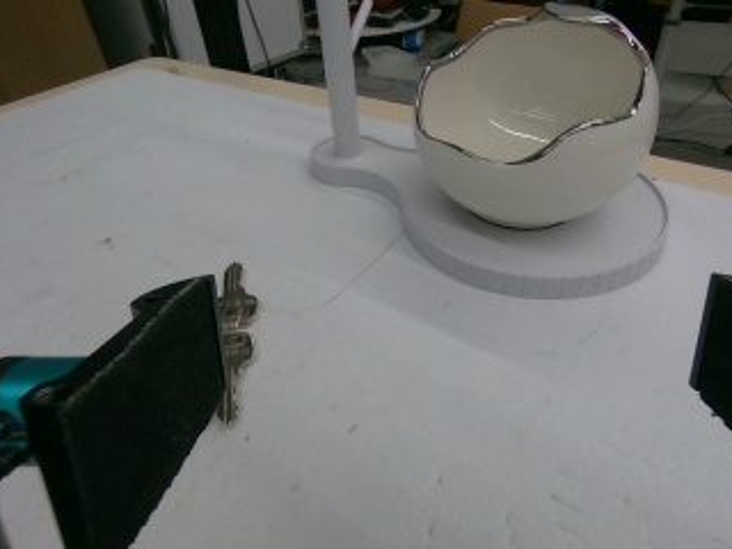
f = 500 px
The bowl at x=538, y=113 is how far from the camera, in cm? No need to be exact. Tell me briefly. Answer: About 32 cm from the camera.
From where this photo was taken, how far away is pixel x=17, y=218, in cm? No need to be exact. Tell me briefly. Answer: Depth: 37 cm.
Are the camera and pixel x=216, y=346 separated by more than 20 cm? Answer: Nope
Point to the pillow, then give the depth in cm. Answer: I can't tell, because I don't see any pillow.
